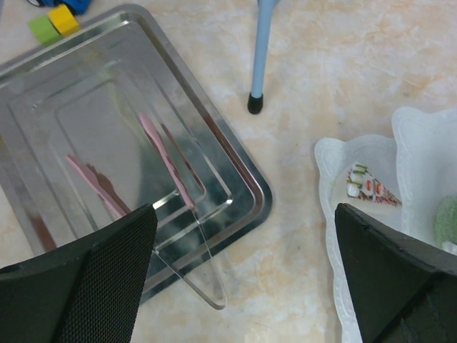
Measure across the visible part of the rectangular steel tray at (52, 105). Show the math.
True span ≈ 26.0 cm
Edges: (14, 208), (214, 107)
Apparent span = sqrt((214 - 14)^2 + (208 - 107)^2) = 224 px
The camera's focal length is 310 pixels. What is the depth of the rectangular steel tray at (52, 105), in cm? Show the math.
Depth = focal length * true span / apparent span = 310 * 26.0 / 224 = 36.0 cm
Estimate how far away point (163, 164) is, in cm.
37.4
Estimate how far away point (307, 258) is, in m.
0.35
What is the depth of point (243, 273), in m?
0.34
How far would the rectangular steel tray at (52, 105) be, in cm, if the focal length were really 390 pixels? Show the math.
Depth = focal length * true span / apparent span = 390 * 26.0 / 224 = 45.3 cm
